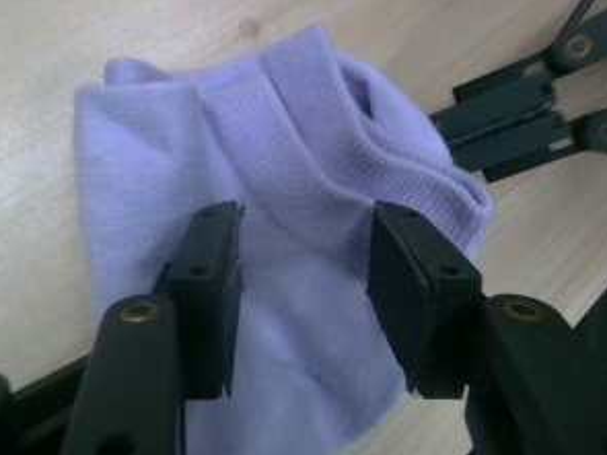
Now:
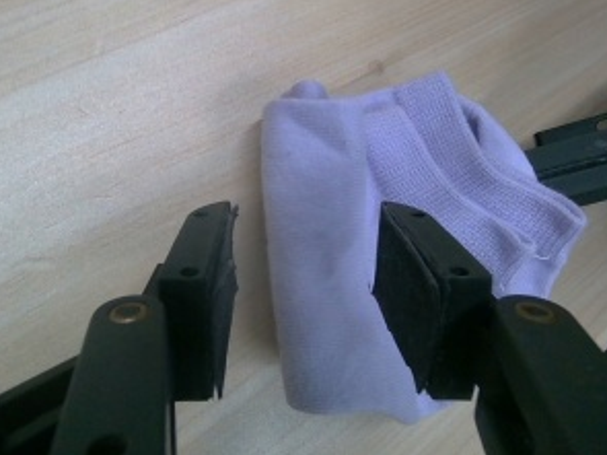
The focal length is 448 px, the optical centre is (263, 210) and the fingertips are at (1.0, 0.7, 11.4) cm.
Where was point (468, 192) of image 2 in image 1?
[351, 181]
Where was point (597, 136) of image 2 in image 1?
[523, 86]
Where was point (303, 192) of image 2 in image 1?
[117, 208]
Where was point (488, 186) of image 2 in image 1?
[375, 171]
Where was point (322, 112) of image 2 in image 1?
[133, 101]
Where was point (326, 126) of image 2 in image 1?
[141, 120]
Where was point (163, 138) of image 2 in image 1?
out of view
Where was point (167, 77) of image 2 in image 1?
out of view
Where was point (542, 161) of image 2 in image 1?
[459, 124]
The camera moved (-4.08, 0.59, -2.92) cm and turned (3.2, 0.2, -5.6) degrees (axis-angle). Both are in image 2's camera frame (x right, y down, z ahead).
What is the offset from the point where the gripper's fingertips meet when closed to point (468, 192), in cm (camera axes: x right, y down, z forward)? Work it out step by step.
Same point in image 1: (351, 181)
Lens distortion: small
With the camera's turn undone = (351, 181) rotated by (-3.2, -0.2, 5.6) degrees = (350, 215)
Disparity in x = 350 - 468 = -118 px
Pixels from centre = 350 - 263 = 87 px
Depth = (focal length · move right - pixels from centre · move ahead) / disparity = (448 · (-4.08) - 87 · (-2.92)) / (-118) = (-1827.84 - (-254.04)) / (-118) = -1573.8 / (-118) = 13.3 cm
Right of the camera = (x - centre x) · depth / focal length = (468 - 263) · 13.3 / 448 = 6.1 cm
Down from the camera = (y - centre y) · depth / focal length = (192 - 210) · 13.3 / 448 = -0.5 cm
Offset = (right, down, depth) - fingertips = (6.1, -0.5, 13.3) - (1.0, 0.7, 11.4) = (5.1, -1.2, 1.9) cm
Between the fingers? no
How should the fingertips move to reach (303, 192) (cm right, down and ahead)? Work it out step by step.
Same point in image 1: (117, 208)
Lens distortion: small
With the camera's turn undone = (117, 208) rotated by (-3.2, -0.2, 5.6) degrees = (115, 219)
Disparity in x = 115 - 303 = -188 px
Pixels from centre = 115 - 263 = -148 px
Depth = (focal length · move right - pixels from centre · move ahead) / disparity = (448 · (-4.08) - (-148) · (-2.92)) / (-188) = (-1827.84 - 432.16) / (-188) = -2260 / (-188) = 12.0 cm
Right of the camera = (x - centre x) · depth / focal length = (303 - 263) · 12.0 / 448 = 1.1 cm
Down from the camera = (y - centre y) · depth / focal length = (192 - 210) · 12.0 / 448 = -0.5 cm
Offset = (right, down, depth) - fingertips = (1.1, -0.5, 12.0) - (1.0, 0.7, 11.4) = (0.1, -1.2, 0.6) cm
Between the fingers? maybe
